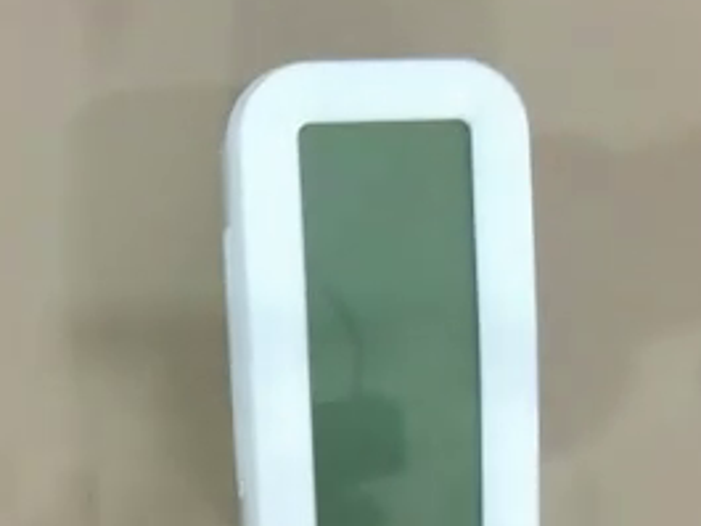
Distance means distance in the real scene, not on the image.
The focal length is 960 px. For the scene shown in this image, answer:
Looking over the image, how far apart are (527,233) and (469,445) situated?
0.05m

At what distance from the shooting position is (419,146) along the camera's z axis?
0.716ft

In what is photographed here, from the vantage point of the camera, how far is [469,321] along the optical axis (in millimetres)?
222

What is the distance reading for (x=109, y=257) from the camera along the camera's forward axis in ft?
0.82

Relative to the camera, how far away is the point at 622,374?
0.28 meters

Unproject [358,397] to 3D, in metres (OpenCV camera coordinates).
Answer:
(0.002, 0.030, 0.217)

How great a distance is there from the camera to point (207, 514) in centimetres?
25.5

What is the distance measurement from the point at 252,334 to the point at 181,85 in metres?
0.08

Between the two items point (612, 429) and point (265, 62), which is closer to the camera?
point (265, 62)

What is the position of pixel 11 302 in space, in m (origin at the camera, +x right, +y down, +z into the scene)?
(-0.089, 0.010, 0.245)

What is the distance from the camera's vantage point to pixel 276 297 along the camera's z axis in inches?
8.36

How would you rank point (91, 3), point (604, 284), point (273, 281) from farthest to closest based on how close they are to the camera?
point (604, 284) → point (91, 3) → point (273, 281)

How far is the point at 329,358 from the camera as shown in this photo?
0.21 m

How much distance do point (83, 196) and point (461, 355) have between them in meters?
0.11

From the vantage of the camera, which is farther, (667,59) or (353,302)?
(667,59)

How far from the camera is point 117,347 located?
0.25 metres

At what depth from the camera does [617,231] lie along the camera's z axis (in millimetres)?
275

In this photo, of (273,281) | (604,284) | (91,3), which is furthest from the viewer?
(604,284)

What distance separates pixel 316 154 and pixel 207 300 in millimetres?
61

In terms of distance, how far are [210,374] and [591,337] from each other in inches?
4.31

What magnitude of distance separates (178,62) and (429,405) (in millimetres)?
112

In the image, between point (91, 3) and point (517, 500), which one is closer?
point (517, 500)

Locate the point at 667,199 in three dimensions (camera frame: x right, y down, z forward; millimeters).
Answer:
(95, -19, 278)
